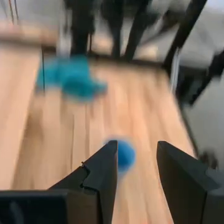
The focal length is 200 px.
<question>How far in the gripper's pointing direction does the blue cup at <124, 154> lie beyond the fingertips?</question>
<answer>10.9 inches</answer>
